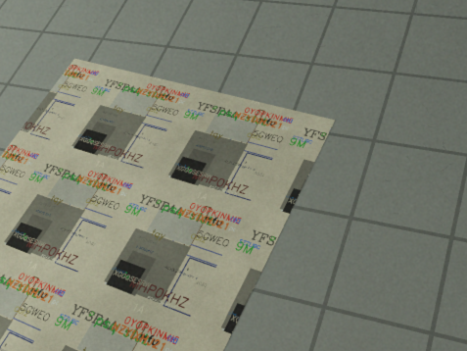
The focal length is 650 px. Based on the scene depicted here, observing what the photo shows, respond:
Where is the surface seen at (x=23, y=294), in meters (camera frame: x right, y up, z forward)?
(-0.123, -0.070, 0.383)

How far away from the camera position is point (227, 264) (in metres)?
0.36

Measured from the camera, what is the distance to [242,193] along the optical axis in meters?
0.39

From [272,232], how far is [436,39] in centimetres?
17.6

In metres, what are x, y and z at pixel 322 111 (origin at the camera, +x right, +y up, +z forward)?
(0.057, 0.041, 0.413)

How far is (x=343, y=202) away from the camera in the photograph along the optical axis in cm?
37.2

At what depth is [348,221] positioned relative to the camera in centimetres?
36.4

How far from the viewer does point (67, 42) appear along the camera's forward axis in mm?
506

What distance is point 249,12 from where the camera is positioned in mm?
480

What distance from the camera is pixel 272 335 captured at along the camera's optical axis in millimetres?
336

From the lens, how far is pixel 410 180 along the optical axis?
0.37m

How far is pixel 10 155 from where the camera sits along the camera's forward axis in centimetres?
45.0

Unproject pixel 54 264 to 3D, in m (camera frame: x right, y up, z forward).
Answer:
(-0.107, -0.053, 0.390)
